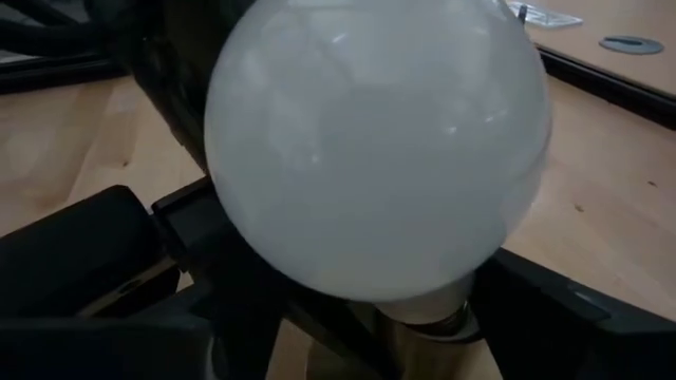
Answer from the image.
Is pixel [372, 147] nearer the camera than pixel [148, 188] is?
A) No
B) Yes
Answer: B
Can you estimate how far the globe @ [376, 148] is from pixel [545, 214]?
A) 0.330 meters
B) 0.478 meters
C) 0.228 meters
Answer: C
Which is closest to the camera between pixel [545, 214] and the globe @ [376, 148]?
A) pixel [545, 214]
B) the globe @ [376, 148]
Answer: B
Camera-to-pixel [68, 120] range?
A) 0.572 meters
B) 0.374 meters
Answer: B
